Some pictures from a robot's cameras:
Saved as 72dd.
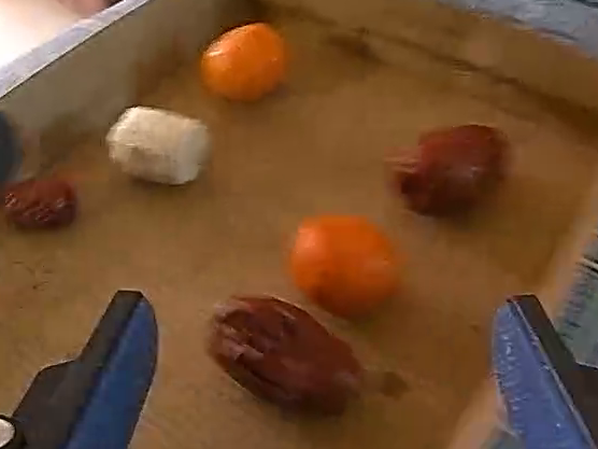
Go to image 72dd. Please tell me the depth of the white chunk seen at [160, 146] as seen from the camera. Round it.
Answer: 23cm from the camera.
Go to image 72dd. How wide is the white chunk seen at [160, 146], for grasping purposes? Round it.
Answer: About 3cm, judging by the image.
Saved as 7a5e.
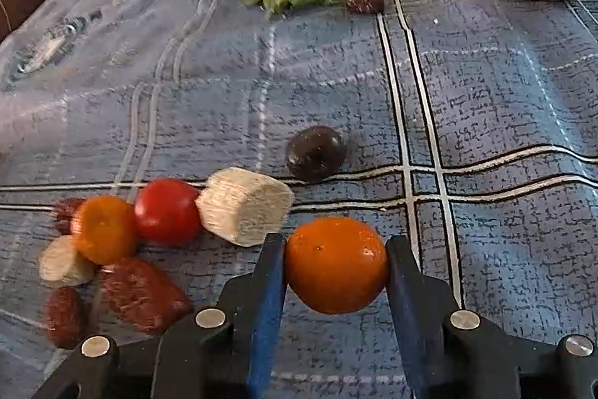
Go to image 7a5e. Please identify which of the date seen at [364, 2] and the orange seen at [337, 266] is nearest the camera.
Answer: The nearer one is the orange.
